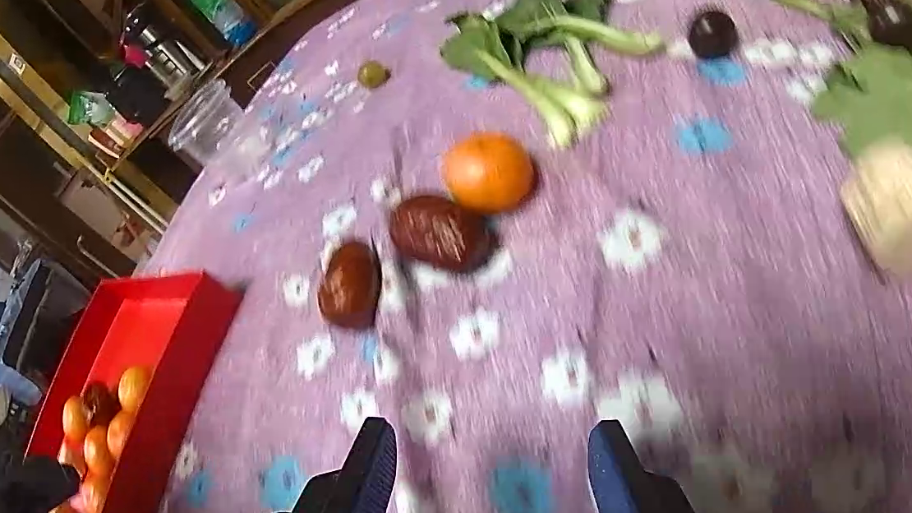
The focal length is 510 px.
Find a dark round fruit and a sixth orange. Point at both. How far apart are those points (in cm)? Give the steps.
Dark round fruit: at (712, 34), depth: about 19.9 cm
Sixth orange: at (489, 170), depth: about 19.9 cm
Offset in the image plane: about 13.0 cm
Depth offset = 19.9 - 19.9 = 0.0 cm
Distance = sqrt(offset in the image plane^2 + depth offset^2) = sqrt(13.0^2 + 0.0^2) = 13.0 cm
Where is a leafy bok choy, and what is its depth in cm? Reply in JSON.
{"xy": [535, 15], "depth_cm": 28.3}
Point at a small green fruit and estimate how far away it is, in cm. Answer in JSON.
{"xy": [374, 74], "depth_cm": 37.3}
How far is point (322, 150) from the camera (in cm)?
36.1
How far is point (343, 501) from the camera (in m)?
0.084
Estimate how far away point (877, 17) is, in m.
0.150
